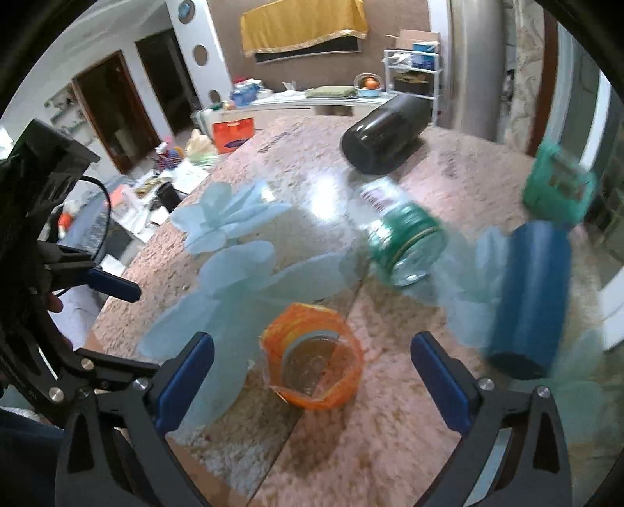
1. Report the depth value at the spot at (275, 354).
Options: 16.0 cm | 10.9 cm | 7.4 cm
16.0 cm
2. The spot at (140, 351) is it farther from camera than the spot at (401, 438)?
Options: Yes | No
Yes
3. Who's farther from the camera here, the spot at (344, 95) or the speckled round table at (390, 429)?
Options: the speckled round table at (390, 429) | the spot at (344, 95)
the spot at (344, 95)
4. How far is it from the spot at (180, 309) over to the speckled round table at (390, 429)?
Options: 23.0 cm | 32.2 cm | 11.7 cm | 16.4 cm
23.0 cm
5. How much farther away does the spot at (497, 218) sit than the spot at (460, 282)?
3.3 cm
